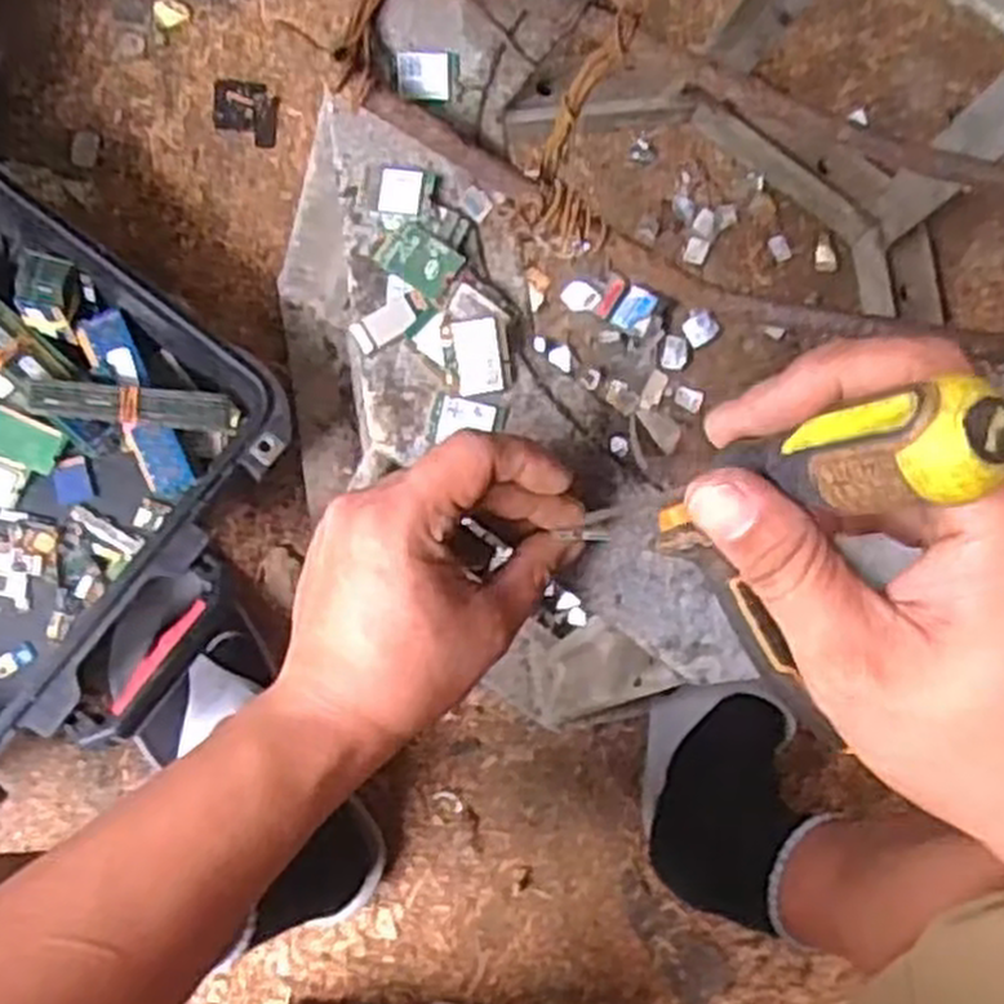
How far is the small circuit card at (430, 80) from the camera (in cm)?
40.8
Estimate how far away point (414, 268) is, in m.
0.393
